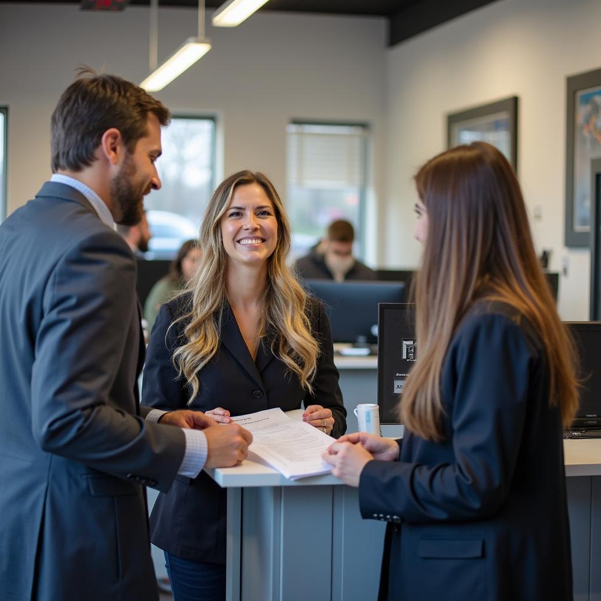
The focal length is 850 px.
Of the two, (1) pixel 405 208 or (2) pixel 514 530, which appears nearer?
(2) pixel 514 530

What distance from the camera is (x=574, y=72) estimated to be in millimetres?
5612

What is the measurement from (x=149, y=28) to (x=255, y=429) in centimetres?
687

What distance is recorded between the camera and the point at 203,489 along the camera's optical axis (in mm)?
2072

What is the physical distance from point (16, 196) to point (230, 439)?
693cm

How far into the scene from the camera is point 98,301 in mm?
1394

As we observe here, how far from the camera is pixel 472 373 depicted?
4.58 feet

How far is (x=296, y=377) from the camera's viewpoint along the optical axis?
7.55ft

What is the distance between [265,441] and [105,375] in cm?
61

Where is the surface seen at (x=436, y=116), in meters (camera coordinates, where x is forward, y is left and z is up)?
(7.57, -1.22, 1.65)

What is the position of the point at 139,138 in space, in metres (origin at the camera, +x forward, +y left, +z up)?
(1.58, 0.30, 0.30)

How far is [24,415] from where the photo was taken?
1503mm

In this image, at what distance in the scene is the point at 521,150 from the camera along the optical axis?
6.30 meters

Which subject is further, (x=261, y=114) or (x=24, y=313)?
(x=261, y=114)

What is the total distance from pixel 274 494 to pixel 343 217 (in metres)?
7.17

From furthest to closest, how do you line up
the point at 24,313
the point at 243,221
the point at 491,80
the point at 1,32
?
the point at 1,32 > the point at 491,80 > the point at 243,221 > the point at 24,313

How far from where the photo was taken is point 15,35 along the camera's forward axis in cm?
789

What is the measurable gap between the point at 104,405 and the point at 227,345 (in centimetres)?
82

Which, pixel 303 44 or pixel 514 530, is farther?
pixel 303 44

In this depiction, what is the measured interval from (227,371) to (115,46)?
658cm

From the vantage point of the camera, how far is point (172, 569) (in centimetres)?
211

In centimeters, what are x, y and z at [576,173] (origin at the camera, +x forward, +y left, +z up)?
(559, -183, 84)

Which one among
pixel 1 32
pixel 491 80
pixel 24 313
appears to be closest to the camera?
pixel 24 313
